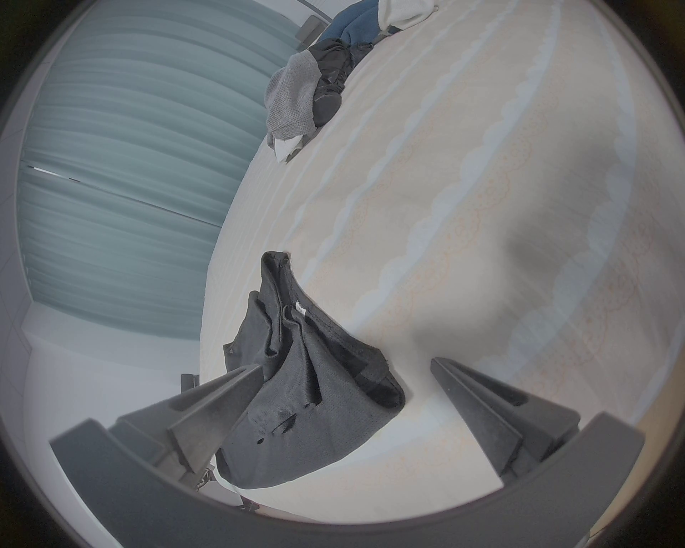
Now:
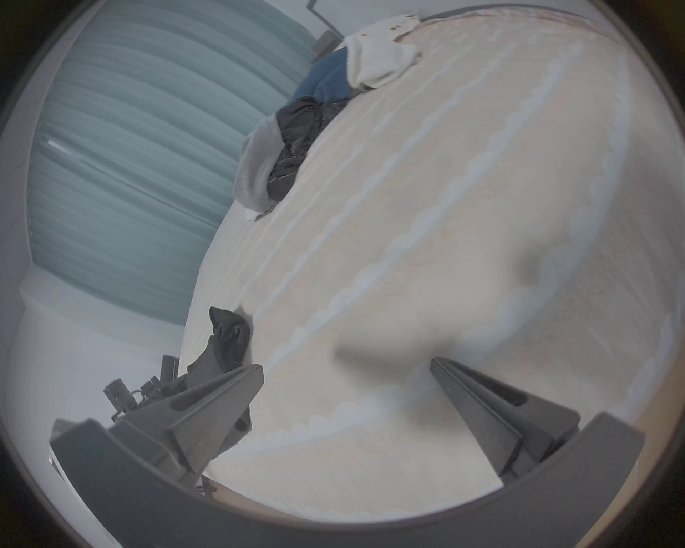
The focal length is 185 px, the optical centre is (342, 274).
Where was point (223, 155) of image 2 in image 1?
[220, 151]
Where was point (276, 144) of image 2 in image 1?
[314, 71]
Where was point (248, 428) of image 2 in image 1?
[395, 399]
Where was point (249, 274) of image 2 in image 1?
[304, 194]
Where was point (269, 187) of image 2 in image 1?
[314, 104]
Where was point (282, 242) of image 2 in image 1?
[362, 127]
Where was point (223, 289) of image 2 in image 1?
[254, 250]
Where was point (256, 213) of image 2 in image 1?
[297, 139]
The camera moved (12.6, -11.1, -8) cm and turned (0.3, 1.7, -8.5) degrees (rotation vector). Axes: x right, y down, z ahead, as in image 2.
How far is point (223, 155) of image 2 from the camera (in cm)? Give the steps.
Match in image 1: (220, 151)
Lens distortion: too large to triangulate
Estimated depth ≈ 108.8 cm
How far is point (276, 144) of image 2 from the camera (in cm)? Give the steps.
Match in image 1: (314, 71)
Lens distortion: too large to triangulate
Estimated depth ≈ 30.1 cm
